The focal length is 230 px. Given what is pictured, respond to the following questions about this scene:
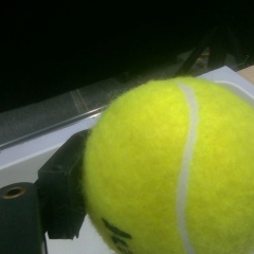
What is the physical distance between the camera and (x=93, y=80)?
4.001 feet

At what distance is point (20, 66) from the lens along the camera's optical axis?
1.013 meters

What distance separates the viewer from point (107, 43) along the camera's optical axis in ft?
3.593

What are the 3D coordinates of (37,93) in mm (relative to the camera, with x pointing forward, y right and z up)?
(1141, -418, 158)

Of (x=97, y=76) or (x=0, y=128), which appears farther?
(x=0, y=128)

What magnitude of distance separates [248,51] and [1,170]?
1.408m

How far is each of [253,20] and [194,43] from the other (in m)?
0.326

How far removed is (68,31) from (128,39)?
0.946 ft

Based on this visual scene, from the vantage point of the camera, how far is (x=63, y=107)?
1.449 m

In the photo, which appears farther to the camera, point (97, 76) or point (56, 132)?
point (97, 76)

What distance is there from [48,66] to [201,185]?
1113 millimetres

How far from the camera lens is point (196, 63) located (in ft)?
5.200

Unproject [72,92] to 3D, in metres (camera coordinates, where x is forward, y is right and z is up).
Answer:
(1.529, -0.344, 0.221)

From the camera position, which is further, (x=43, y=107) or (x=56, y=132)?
(x=43, y=107)

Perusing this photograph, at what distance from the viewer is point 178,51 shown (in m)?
1.292

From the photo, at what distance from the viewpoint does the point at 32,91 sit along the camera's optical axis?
112.3cm

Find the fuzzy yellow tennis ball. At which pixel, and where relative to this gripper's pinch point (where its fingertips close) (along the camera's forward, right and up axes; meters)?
[183, 169], offset (-0.064, -0.010, -0.002)

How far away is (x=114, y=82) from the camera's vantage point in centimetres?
156.2
